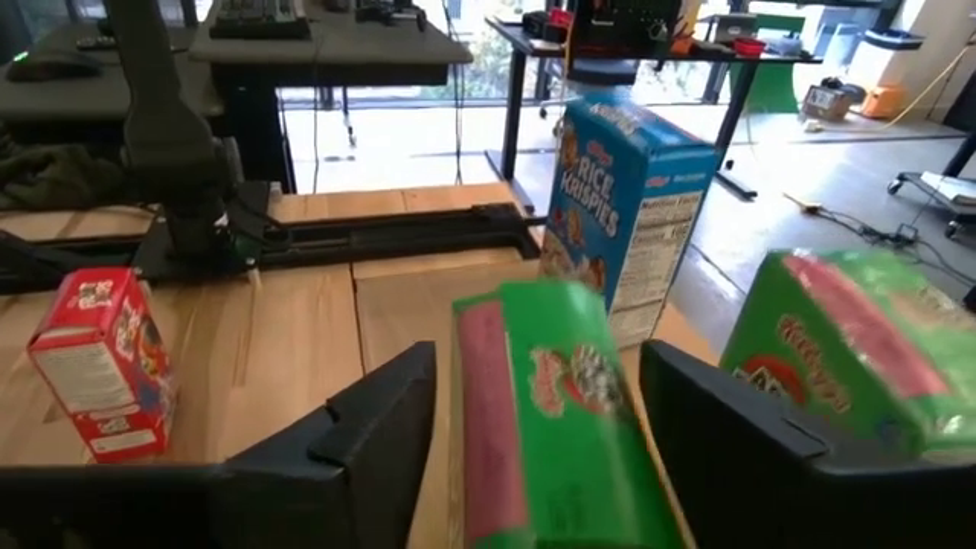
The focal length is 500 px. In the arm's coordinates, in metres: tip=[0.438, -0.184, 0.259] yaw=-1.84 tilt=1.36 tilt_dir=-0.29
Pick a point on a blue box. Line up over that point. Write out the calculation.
Blue box: pixel (629, 206)
Going straight down, the gripper lands at: (545, 360)
Error right in the picture: about 0.051 m
Error up in the picture: about 0.129 m
Picture right, in the arm's axes = (cos(yaw), sin(yaw)) = (cos(-1.84), sin(-1.84)) = (-0.266, -0.964)
Picture up, in the arm's axes = (-sin(yaw), cos(yaw)) = (0.964, -0.266)
Move = error right * picture right + error up * picture up = 0.051 * (-0.266, -0.964) + 0.129 * (0.964, -0.266) = (0.111, -0.083) m
Goal = tip + move = (0.438, -0.184) + (0.111, -0.083) = (0.549, -0.267) m
Length of the move = sqrt(0.111^2 + (-0.083)^2) = 0.139 m
Lined up to begin with (within 0.02 m)? 0.139 >= 0.02, so no
